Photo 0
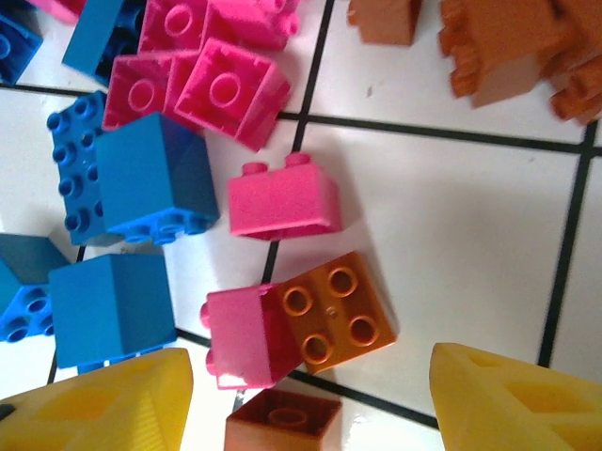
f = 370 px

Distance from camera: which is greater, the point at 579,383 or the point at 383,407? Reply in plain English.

The farther one is the point at 383,407.

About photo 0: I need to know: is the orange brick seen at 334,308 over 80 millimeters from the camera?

Yes.

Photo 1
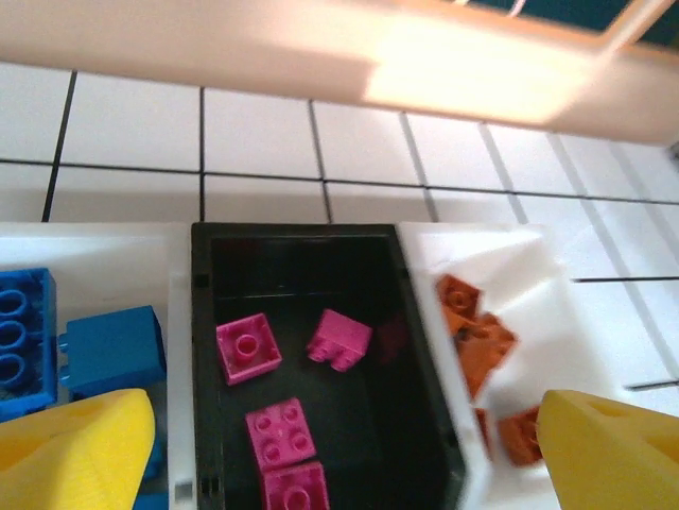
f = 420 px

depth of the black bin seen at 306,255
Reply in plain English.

250 millimeters.

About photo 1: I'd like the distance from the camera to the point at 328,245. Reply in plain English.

The camera is 244 millimeters from the point at 328,245.

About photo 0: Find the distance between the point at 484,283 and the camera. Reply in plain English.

That's 124 millimeters.

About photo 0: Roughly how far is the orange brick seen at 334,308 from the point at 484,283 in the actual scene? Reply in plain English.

approx 52 millimeters

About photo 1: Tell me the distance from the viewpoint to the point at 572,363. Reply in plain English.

Depth: 270 millimeters.

